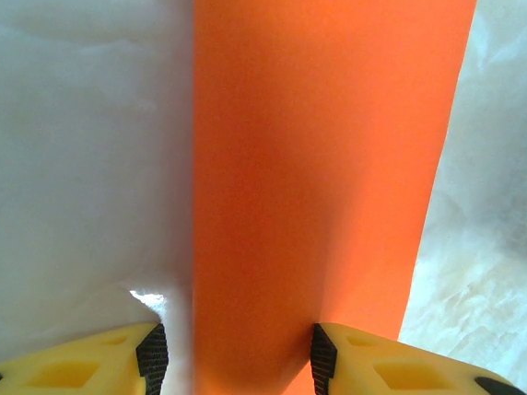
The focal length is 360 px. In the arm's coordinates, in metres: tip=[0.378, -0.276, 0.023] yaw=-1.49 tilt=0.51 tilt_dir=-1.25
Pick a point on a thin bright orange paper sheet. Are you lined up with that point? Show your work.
Thin bright orange paper sheet: pixel (325, 79)
Spot straight below the gripper: (233, 333)
Offset right in the image ≈ 0.024 m
Offset up in the image ≈ 0.063 m
Image right, in the arm's axes = (cos(yaw), sin(yaw)) = (cos(-1.49), sin(-1.49)) = (0.081, -0.997)
Image up, in the arm's axes = (-sin(yaw), cos(yaw)) = (0.997, 0.081)
Move = offset right × image right + offset up × image up = 0.024 × (0.081, -0.997) + 0.063 × (0.997, 0.081) = (0.065, -0.019) m
Goal = tip + move = (0.378, -0.276) + (0.065, -0.019) = (0.443, -0.295) m
Length of the move = √(0.065² + (-0.019)²) = 0.068 m
Lined up (within 0.02 m)? 0.068 ≥ 0.02, so no
